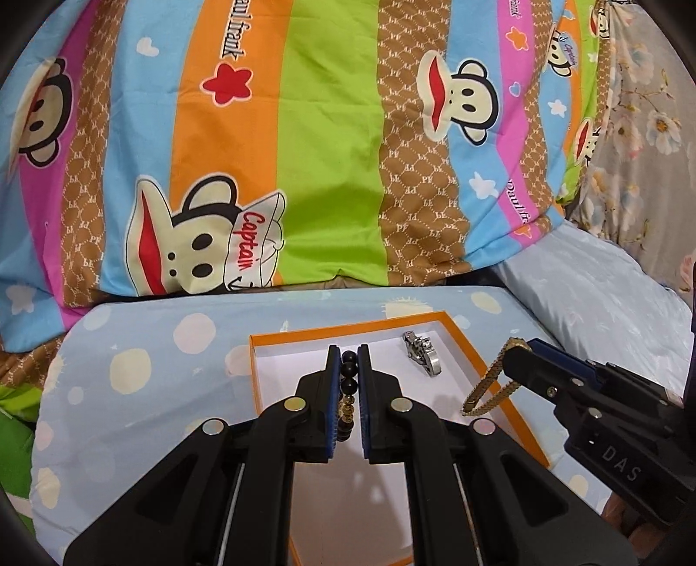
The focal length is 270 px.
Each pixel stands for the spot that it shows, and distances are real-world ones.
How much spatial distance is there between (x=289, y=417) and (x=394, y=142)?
0.389m

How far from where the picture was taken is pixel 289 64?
0.882ft

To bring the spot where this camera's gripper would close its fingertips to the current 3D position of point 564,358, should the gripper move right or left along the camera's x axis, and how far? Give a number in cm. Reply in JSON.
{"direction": "right", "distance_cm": 12.5}

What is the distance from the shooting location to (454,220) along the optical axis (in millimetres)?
380

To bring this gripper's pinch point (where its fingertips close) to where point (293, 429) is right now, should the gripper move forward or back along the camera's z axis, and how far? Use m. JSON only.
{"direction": "back", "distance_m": 0.059}

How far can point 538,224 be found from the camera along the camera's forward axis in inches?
18.90

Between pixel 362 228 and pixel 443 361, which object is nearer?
pixel 443 361

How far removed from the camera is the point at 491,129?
404 millimetres

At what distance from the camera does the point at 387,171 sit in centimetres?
36.1

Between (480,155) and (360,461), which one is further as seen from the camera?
(480,155)

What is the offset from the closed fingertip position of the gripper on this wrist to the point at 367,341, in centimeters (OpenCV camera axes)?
(2.0, 2.5, 13.5)

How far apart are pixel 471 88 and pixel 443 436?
552 millimetres

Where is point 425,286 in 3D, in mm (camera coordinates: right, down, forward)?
(115, 5, 386)

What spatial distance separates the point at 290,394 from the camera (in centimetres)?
20.8

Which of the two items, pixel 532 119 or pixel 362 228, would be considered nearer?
pixel 362 228

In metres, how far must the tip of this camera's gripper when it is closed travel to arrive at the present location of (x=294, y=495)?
0.119

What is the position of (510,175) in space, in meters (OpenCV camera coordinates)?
(0.332, -0.219, 0.441)

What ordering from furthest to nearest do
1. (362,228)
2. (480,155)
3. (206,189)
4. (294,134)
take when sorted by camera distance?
(480,155) → (362,228) → (294,134) → (206,189)

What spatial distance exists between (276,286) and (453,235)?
0.834 feet

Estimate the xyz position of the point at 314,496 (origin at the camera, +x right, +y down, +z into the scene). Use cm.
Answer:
(-2.3, 14.9, 14.2)

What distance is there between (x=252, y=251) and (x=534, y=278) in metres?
0.428

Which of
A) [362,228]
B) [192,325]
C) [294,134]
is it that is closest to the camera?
[192,325]

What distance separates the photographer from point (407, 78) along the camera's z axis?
0.332 m

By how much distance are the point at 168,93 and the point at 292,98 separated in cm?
16.2

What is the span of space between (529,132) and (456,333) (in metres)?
0.566

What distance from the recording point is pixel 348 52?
11.31 inches

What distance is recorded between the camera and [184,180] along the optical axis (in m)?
0.246
